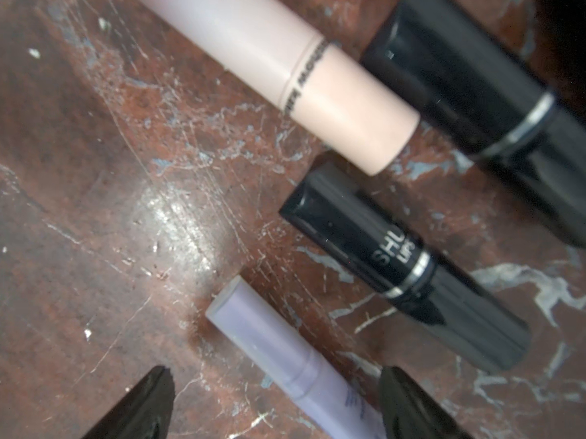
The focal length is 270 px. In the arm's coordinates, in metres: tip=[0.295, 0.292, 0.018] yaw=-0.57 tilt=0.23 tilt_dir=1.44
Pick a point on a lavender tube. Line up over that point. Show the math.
Lavender tube: pixel (260, 334)
Spot straight below the gripper: (276, 377)
Gap right in the picture: about -0.005 m
Gap up in the picture: about 0.017 m
Picture right, in the arm's axes = (cos(yaw), sin(yaw)) = (cos(-0.57), sin(-0.57)) = (0.842, -0.540)
Picture up, in the arm's axes = (-sin(yaw), cos(yaw)) = (0.540, 0.842)
Move = gap right * picture right + gap up * picture up = -0.005 * (0.842, -0.540) + 0.017 * (0.540, 0.842) = (0.005, 0.017) m
Target = tip + move = (0.295, 0.292) + (0.005, 0.017) = (0.300, 0.309) m
Distance to move = sqrt(0.005^2 + 0.017^2) = 0.018 m
Lined up to begin with (within 0.02 m)? 0.018 < 0.02, so yes
